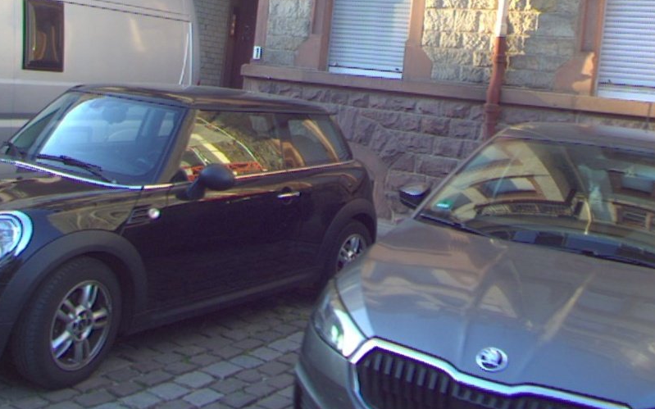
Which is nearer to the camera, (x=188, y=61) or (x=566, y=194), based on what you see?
(x=566, y=194)

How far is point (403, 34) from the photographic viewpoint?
31.0 feet

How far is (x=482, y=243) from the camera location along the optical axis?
11.1ft

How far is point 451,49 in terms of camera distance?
8948 millimetres

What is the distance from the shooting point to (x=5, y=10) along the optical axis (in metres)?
6.36

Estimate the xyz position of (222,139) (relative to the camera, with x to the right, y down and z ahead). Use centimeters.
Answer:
(-86, -51, 661)

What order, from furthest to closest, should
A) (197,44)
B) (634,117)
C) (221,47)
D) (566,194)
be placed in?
(221,47) → (197,44) → (634,117) → (566,194)

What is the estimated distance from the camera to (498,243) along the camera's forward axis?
3.35 metres

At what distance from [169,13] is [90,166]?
3.98 metres

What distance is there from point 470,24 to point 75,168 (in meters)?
5.56

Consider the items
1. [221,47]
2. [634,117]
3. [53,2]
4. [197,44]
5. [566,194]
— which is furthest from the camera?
[221,47]

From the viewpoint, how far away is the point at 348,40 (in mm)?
9823

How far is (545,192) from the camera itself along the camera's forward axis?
482 cm

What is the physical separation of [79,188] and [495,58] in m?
5.48

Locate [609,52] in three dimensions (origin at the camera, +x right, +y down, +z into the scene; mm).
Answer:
(2925, -1516, 8257)

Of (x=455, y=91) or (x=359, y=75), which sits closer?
(x=455, y=91)

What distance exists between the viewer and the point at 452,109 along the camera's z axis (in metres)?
8.84

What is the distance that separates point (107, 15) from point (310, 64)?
319cm

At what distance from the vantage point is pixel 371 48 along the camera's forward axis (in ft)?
31.8

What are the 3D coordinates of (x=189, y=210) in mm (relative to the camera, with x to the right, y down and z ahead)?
(-759, 25, 4491)

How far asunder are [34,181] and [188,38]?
430 cm

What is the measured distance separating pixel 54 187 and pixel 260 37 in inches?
254

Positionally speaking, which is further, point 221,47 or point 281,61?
point 221,47
